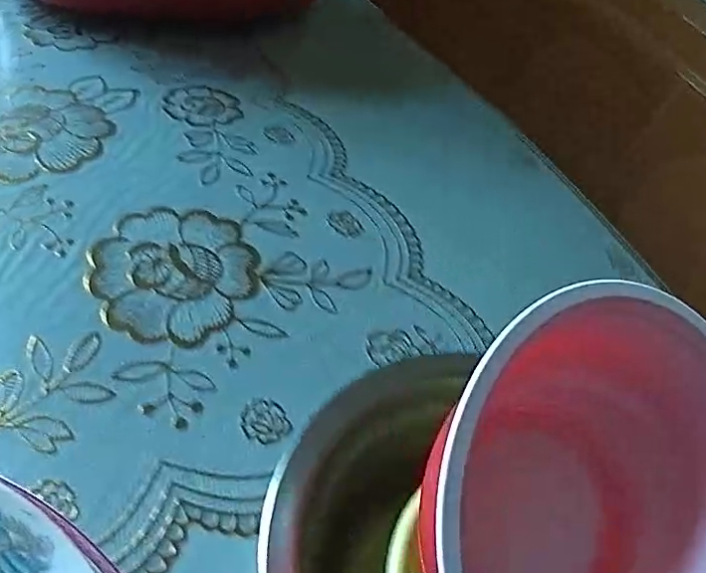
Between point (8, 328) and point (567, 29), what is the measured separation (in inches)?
49.19

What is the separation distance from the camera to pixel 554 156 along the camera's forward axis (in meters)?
1.257

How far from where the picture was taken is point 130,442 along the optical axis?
0.718 ft

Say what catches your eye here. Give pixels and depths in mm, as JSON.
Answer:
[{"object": "red bowl", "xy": [606, 501], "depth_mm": 171}]

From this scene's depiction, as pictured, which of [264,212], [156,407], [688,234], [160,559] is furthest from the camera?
[688,234]

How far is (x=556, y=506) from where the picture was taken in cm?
16.6

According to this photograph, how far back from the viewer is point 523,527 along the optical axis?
0.160m

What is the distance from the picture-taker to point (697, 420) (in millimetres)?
161

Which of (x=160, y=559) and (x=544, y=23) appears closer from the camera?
(x=160, y=559)

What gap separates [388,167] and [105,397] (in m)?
0.253

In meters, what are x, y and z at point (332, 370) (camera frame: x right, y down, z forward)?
(-0.009, 0.038, 0.274)

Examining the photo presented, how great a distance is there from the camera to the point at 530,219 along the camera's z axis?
16.94 inches

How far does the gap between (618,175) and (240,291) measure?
41.31 inches

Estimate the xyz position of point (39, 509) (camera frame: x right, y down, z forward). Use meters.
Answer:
(-0.090, 0.055, 0.147)

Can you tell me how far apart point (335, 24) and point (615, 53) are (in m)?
0.768

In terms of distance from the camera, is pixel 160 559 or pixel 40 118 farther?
pixel 40 118

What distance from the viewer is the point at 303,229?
1.112 feet

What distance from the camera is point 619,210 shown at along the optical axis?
1147mm
